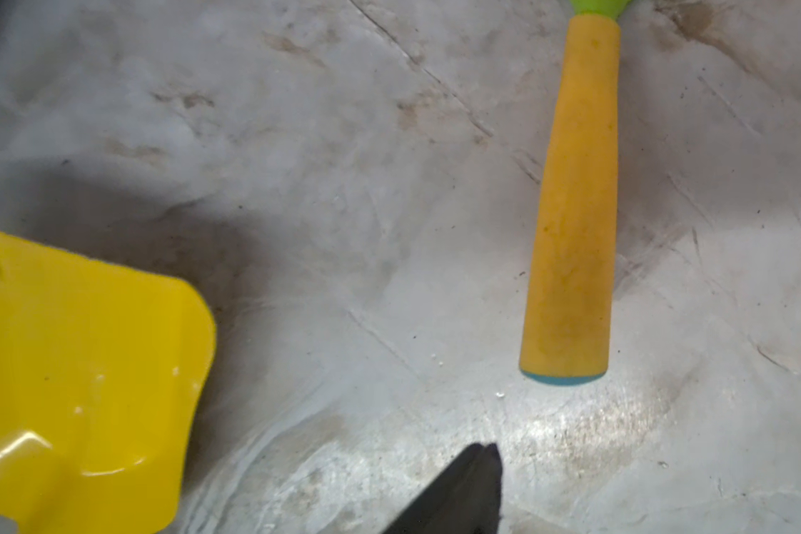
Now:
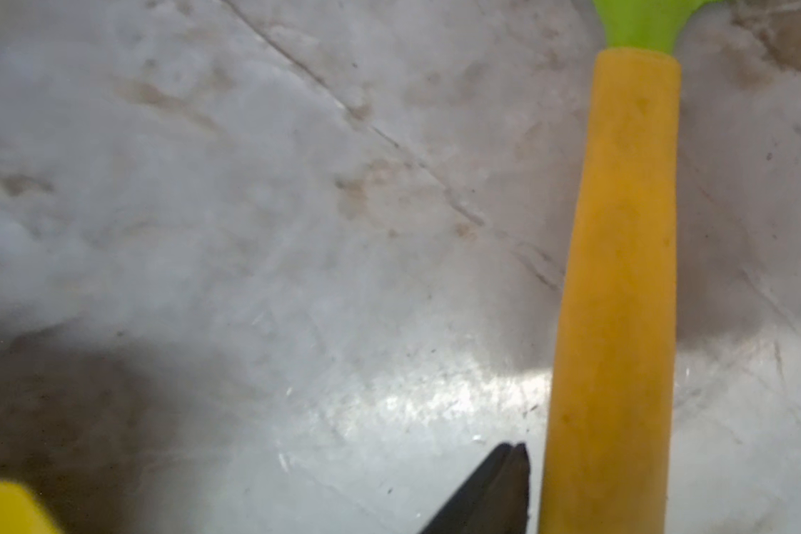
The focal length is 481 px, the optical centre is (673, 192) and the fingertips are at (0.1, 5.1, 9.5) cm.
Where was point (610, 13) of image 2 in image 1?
out of view
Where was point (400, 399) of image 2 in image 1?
[427, 263]
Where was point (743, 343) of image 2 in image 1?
[670, 228]
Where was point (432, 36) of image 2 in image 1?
[467, 13]
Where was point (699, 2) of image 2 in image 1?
out of view
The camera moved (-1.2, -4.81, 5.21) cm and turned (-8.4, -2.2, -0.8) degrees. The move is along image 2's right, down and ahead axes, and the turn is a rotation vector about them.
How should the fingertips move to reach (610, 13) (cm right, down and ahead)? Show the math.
Match in image 1: out of view, so can't triangulate
Estimated depth ≈ 9.0 cm
Right of the camera ≈ -1.2 cm
Down from the camera ≈ -3.1 cm
Offset = (right, down, depth) − fingertips = (-1.2, -3.1, 9.0) − (0.1, 5.1, 9.5) = (-1.3, -8.2, -0.5) cm
Between the fingers? no
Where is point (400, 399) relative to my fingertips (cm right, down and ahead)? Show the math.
Match in image 1: (427, 263)
Lens distortion: small
With the camera's turn undone = (427, 263) rotated by (8.4, 2.2, 0.8) degrees = (452, 188)
Parallax in y = 188 − 399 = -211 px
Pixels from centre = 188 − 192 = -4 px
Depth = (focal length × move down − pixels from centre × move ahead) / parallax = (481 × (-4.81) − (-4) × 5.21) / (-211) = (-2313.61 − (-20.84)) / (-211) = -2292.77 / (-211) = 10.9 cm
Right of the camera ≈ -6.2 cm
Down from the camera ≈ 4.4 cm
Offset = (right, down, depth) − fingertips = (-6.2, 4.4, 10.9) − (0.1, 5.1, 9.5) = (-6.3, -0.7, 1.4) cm
Between the fingers? no
